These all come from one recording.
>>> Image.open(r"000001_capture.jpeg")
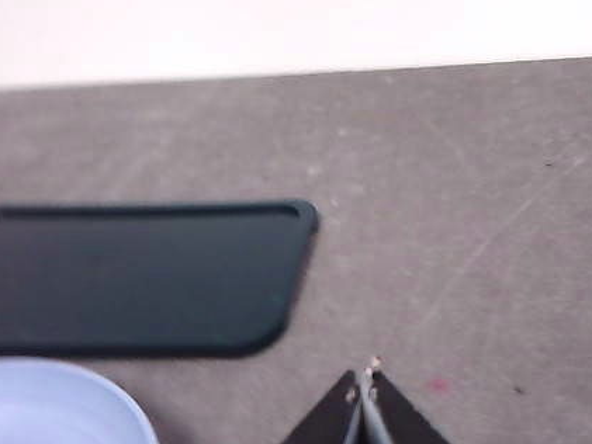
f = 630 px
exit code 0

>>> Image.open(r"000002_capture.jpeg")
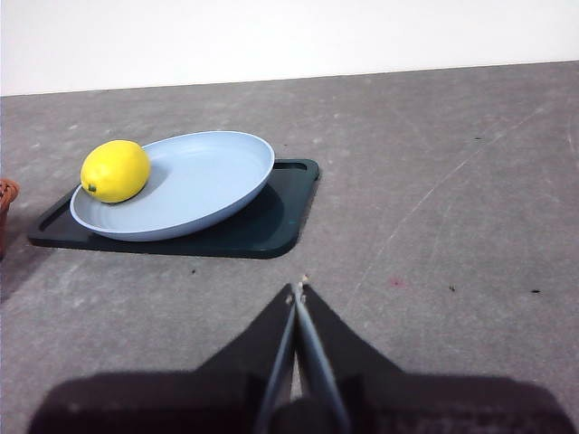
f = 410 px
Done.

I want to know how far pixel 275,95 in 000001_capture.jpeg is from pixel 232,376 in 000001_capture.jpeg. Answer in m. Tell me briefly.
I get 0.444m.
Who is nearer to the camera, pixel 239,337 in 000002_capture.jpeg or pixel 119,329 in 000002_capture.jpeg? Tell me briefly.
Should be pixel 239,337 in 000002_capture.jpeg.
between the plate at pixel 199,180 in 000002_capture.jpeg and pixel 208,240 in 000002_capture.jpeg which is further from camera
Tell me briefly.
It would be the plate at pixel 199,180 in 000002_capture.jpeg.
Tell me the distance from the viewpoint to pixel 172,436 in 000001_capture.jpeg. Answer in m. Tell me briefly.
That's 0.293m.
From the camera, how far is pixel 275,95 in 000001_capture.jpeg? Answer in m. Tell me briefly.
Looks like 0.710m.
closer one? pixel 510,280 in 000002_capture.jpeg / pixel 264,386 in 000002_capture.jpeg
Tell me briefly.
Pixel 264,386 in 000002_capture.jpeg sits closer.
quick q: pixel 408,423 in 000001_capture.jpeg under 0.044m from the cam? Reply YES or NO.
NO
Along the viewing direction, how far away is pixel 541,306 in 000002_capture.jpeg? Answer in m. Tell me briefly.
Maybe 0.263m.
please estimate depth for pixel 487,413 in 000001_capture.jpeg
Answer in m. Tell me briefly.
0.274m, roughly.
